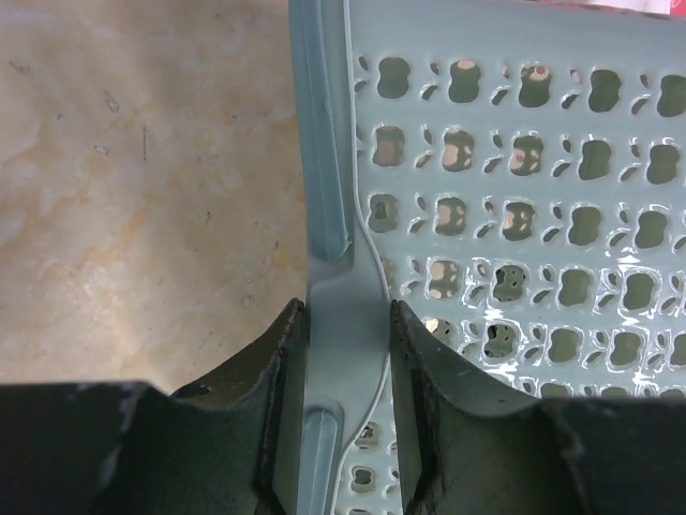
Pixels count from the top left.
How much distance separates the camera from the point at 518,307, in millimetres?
165

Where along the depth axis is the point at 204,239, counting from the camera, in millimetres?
262

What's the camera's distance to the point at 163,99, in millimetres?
230

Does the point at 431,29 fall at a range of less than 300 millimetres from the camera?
Yes

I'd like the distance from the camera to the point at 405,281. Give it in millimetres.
155

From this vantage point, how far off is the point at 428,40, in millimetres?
142

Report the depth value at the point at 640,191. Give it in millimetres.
167

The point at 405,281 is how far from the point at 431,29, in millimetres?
88

